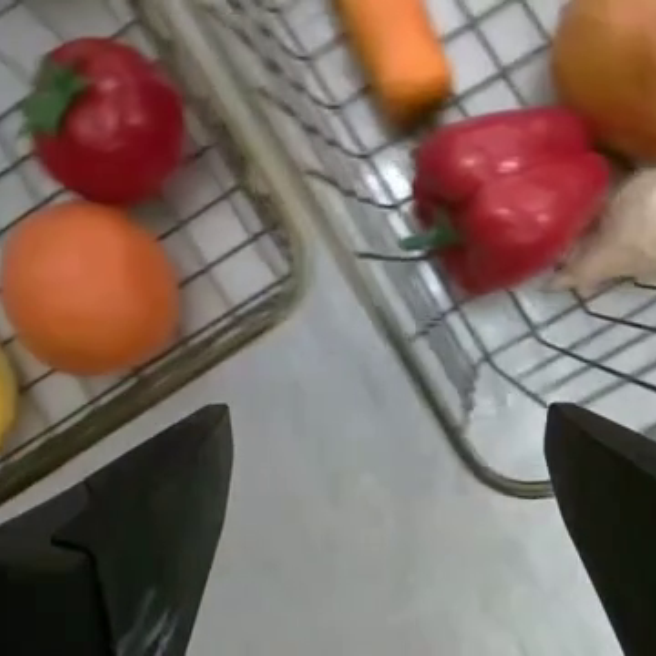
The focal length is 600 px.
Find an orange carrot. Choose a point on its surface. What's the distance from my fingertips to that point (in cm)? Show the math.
Where the fingertips would meet: pixel (394, 433), depth ≈ 10.9 cm
Orange carrot: pixel (394, 39), depth ≈ 25.6 cm
Ahead = object depth − fingertip depth = 25.6 − 10.9 = 14.7 cm
Right of the fingertips ≈ 1.4 cm
Down from the fingertips ≈ -14.4 cm
Straight-line distance = √(ahead² + right² + down²) = √(14.7² + 1.4² + (-14.4)²) = 20.6 cm
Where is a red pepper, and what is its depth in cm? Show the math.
Pixel: (512, 172)
Edges: (420, 220), (607, 173)
Size in pixels = √((607 − 420)² + (220 − 173)²) = 193 px
Physical size ≈ 7.6 cm
Distance from the camera = focal length × physical size ÷ size in pixels = 600 × 7.6 ÷ 193 = 23.6 cm
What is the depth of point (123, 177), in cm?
25.2
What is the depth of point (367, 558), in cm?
28.9
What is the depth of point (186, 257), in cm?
30.1
